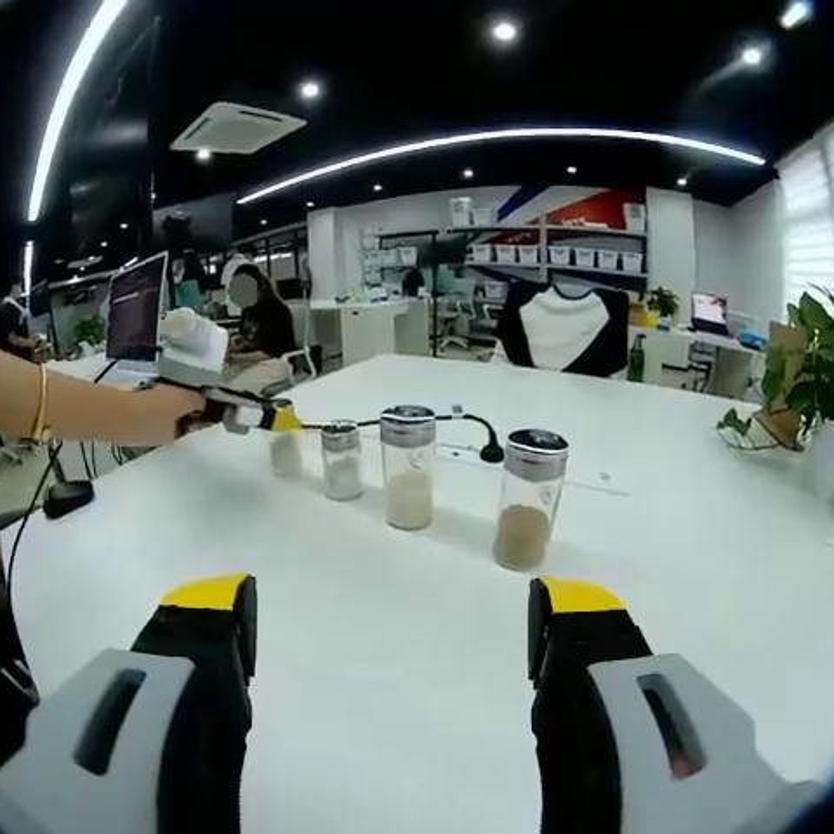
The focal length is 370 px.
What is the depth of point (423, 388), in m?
0.866
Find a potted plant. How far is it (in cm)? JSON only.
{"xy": [661, 299], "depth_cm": 224.1}
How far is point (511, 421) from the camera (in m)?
0.648
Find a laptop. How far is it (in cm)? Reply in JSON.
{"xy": [136, 311], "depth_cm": 64.4}
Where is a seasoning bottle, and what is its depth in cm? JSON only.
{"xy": [405, 424], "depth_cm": 34.2}
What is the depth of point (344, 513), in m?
0.412
